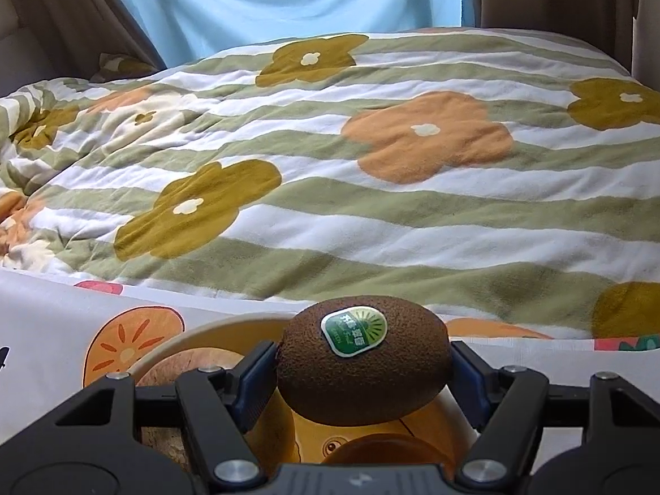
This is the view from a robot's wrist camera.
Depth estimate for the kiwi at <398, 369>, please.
~116 millimeters

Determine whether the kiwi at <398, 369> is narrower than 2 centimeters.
no

